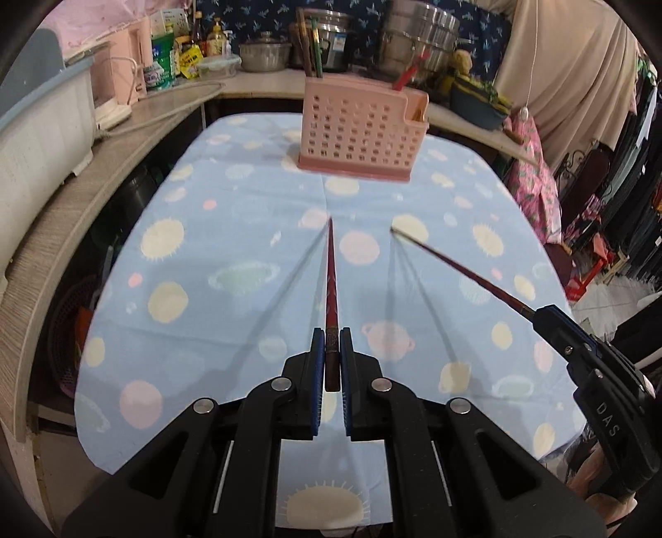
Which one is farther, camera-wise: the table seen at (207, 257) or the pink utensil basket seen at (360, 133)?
The pink utensil basket.
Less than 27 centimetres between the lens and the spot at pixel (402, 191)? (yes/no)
No.
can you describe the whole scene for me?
a gripper is holding a thin dark reddish stick over a light blue surface with a spotted print, and a second gripper on the right holds a similar stick. a pink perforated basket with a few sticks in it stands at the far side. behind it is a cluttered counter with metal pots and bottles, and clothes hang off to the right.
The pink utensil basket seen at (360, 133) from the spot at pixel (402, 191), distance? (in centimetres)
11.2 centimetres.
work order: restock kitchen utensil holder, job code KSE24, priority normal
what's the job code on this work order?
KSE24
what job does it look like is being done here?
it looks like chopsticks or similar thin sticks are being picked up and put into the holder.
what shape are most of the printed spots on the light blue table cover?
roughly round
